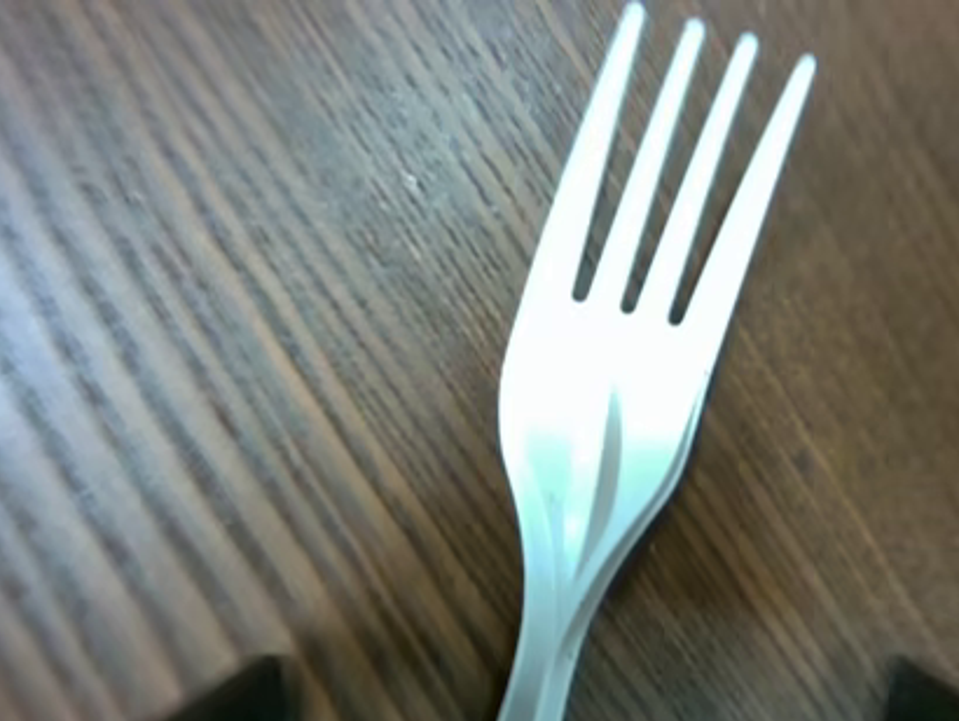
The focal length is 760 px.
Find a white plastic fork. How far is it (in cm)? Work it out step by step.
Pixel: (625, 401)
Edges: (498, 401), (684, 463)
Apparent size = sqrt((684 - 498)^2 + (463 - 401)^2) = 196 px
Actual size: about 2.7 cm
Depth = focal length * actual size / apparent size = 760 * 2.7 / 196 = 10.5 cm
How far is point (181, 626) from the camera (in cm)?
10.2
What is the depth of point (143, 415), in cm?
9.9
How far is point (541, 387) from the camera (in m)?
0.103
